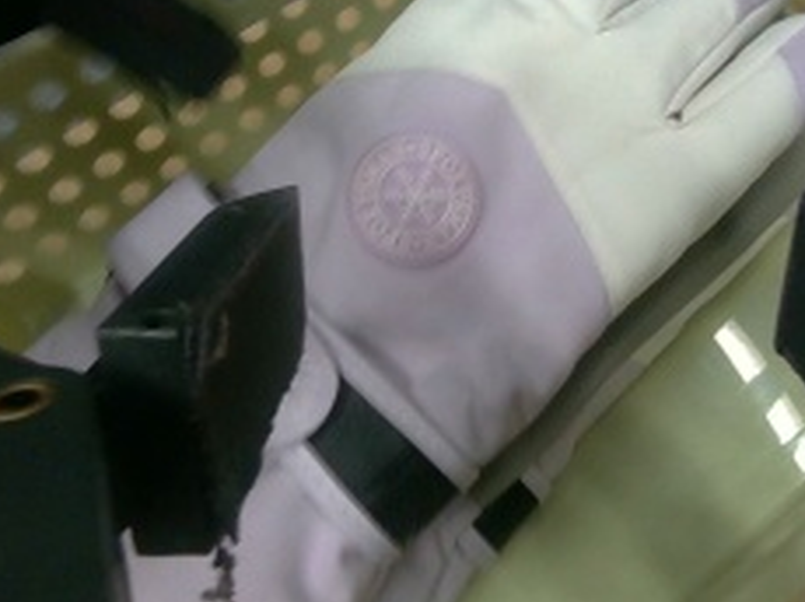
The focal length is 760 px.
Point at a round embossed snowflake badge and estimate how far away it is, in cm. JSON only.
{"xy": [414, 183], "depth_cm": 16.7}
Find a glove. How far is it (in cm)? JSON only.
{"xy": [568, 106], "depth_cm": 17.4}
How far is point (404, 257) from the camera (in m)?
0.162
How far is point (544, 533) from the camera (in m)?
0.192
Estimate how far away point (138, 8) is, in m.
0.168
